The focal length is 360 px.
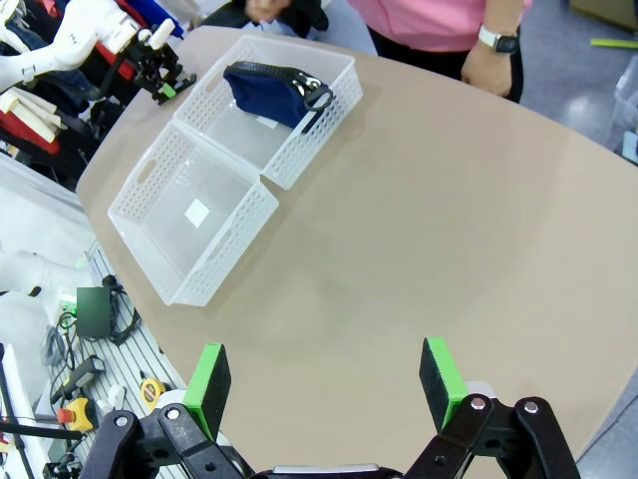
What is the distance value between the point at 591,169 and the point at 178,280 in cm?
60.5

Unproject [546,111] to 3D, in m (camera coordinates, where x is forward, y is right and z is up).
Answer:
(1.287, 0.990, 0.587)

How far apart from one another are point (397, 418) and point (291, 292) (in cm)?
20.6

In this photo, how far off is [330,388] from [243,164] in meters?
0.310

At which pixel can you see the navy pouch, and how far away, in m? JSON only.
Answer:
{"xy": [274, 90], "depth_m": 0.513}

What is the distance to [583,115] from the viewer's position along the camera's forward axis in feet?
3.932

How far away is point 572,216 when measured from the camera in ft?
1.130

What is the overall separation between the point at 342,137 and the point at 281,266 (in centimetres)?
20.8

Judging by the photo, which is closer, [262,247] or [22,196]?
[262,247]

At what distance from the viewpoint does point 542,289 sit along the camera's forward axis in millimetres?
338

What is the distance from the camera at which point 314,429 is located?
15.50 inches

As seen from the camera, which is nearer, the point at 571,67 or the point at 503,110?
the point at 503,110

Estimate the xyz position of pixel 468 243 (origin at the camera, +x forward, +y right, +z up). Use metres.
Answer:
(0.391, 0.169, 0.003)

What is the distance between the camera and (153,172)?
0.621m

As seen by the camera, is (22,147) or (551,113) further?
(22,147)

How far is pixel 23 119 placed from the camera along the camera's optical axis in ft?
4.304

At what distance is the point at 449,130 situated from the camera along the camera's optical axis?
0.447m

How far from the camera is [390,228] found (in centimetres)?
43.8
